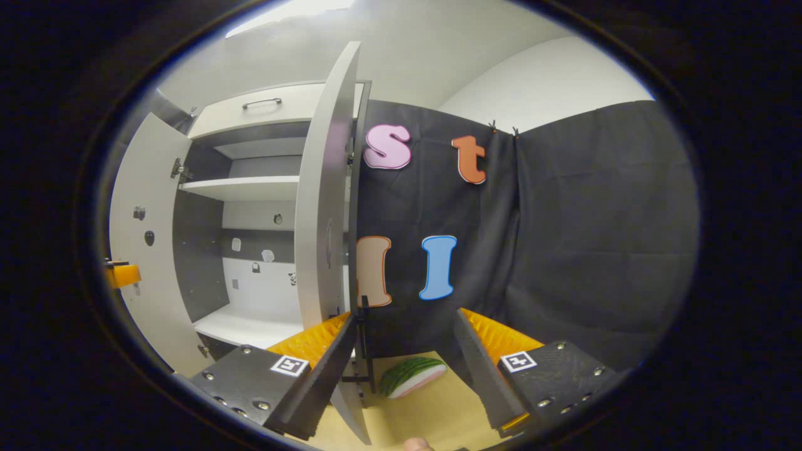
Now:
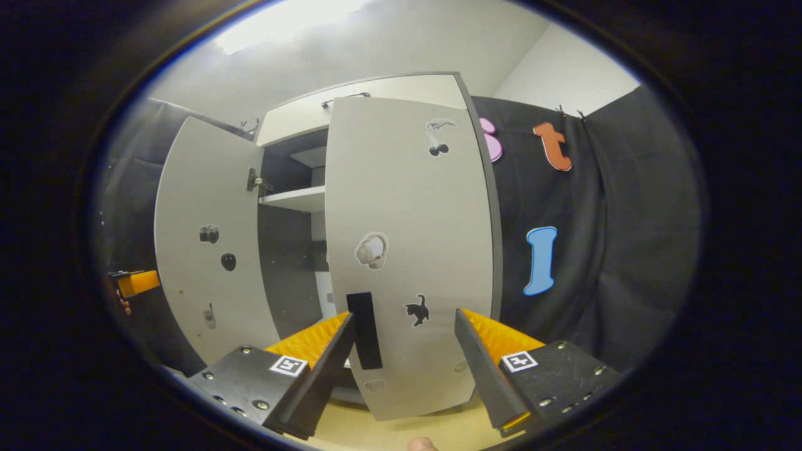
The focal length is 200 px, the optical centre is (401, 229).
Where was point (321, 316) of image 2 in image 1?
[228, 302]
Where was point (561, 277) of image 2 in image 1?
[461, 285]
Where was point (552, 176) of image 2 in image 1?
[460, 188]
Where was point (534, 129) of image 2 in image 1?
[452, 141]
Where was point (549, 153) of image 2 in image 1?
[463, 165]
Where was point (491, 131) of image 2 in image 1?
[405, 139]
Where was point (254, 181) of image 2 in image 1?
[178, 169]
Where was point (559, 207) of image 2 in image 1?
[463, 217]
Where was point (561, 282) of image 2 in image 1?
[461, 290]
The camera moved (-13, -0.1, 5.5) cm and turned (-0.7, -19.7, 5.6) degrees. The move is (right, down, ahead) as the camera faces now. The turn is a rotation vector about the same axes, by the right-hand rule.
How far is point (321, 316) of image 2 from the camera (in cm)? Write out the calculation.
Same point in image 1: (228, 302)
Lens distortion: too large to triangulate
Depth ~ 62.1 cm
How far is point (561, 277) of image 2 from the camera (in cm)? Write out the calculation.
Same point in image 1: (461, 285)
Lens distortion: too large to triangulate
Depth ~ 63.2 cm
